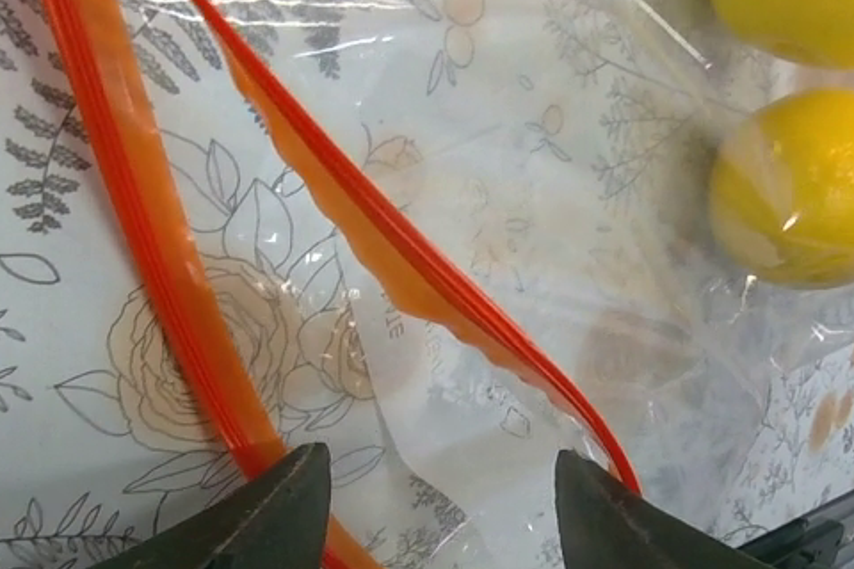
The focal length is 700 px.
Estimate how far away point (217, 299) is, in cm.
13.7
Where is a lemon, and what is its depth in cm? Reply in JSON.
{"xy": [819, 178], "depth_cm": 21.4}
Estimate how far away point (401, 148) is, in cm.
15.8
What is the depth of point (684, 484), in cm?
31.0
